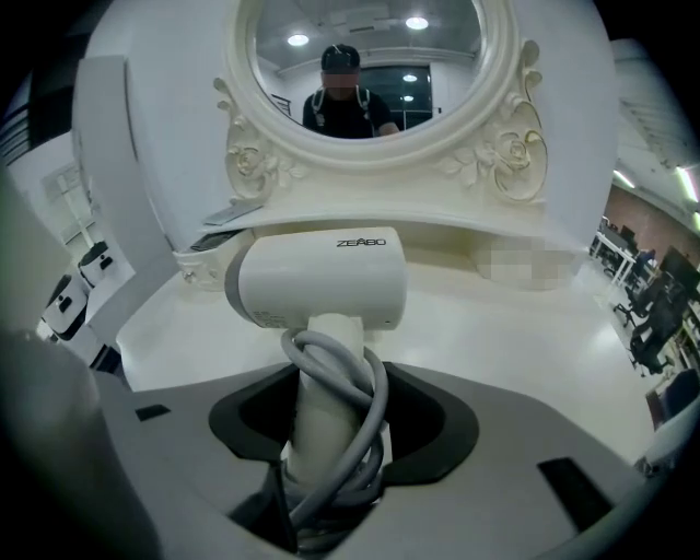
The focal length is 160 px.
Operator: Where along the depth axis is the spot at (356, 235), counting from the camera? Roughly is fine. Tell me briefly.
Robot: I'd estimate 103 millimetres.
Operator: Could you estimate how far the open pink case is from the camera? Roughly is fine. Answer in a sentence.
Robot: I can't find the open pink case in this picture.
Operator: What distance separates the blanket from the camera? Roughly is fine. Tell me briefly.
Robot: The camera can't see the blanket from here.
